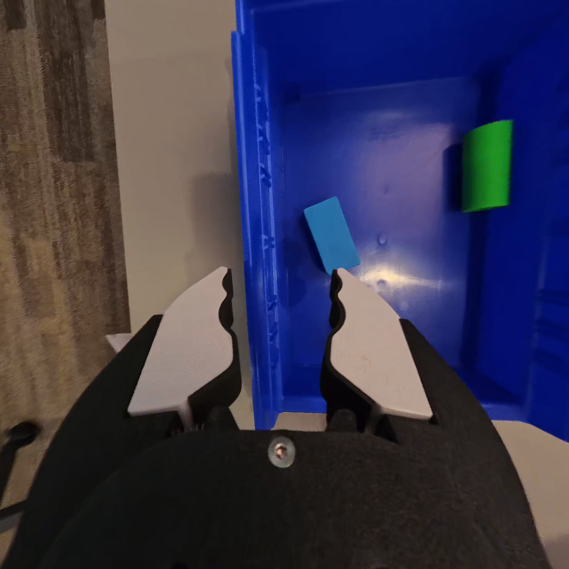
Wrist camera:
Judge whether the spot at pixel 531,231 lies more than 100 millimetres away from the camera. (yes/no)
Answer:
yes
Depth-wise, the spot at pixel 247,35 or the spot at pixel 194,220: which comes first?
Answer:
spot at pixel 247,35
At what distance from the camera does the spot at pixel 148,336 appear? In mm, please. Leave out the unit.
Answer:
81
